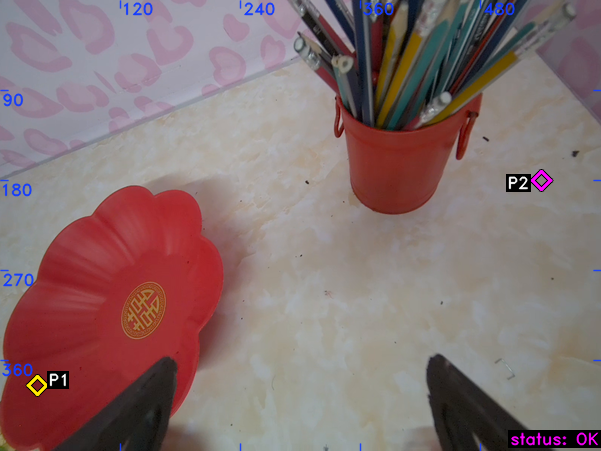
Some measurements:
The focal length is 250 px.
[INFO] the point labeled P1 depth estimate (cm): 25
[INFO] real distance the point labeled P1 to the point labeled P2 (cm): 53
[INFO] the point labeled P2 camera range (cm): 24
